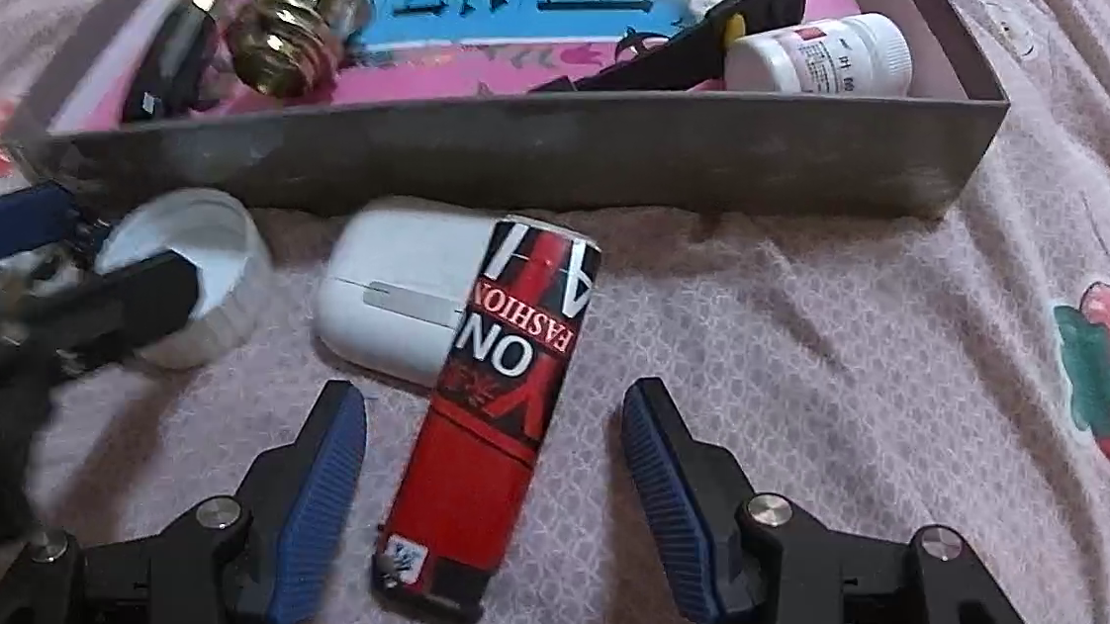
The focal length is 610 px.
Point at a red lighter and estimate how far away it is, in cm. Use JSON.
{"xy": [505, 395], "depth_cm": 10.9}
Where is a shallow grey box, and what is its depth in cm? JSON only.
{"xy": [505, 157], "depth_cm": 13.5}
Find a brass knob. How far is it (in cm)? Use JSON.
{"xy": [293, 25], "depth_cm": 15.4}
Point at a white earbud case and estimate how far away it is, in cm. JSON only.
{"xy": [396, 296], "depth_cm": 13.1}
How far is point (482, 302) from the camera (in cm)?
11.6
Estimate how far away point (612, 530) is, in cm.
10.5
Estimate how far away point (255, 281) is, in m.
0.15
